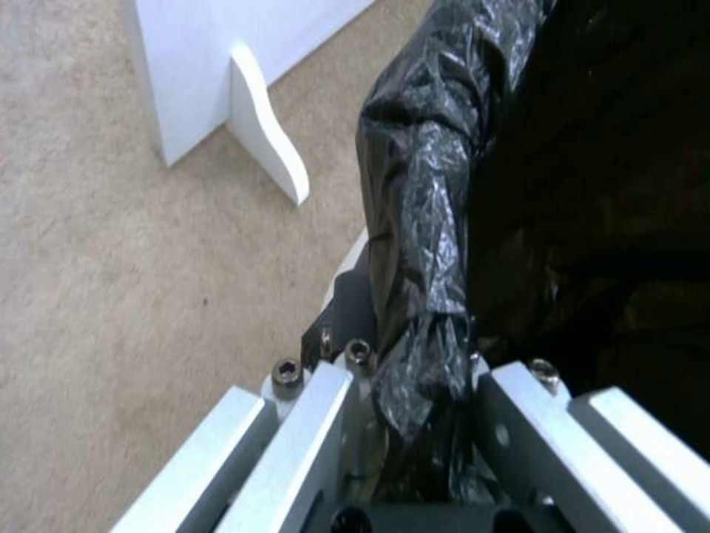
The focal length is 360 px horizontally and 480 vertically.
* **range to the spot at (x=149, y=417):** 15 in
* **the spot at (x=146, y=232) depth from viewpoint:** 17 in
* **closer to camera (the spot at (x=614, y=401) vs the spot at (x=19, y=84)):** the spot at (x=614, y=401)
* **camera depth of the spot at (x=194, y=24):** 14 in
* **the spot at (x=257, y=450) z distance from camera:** 3 in
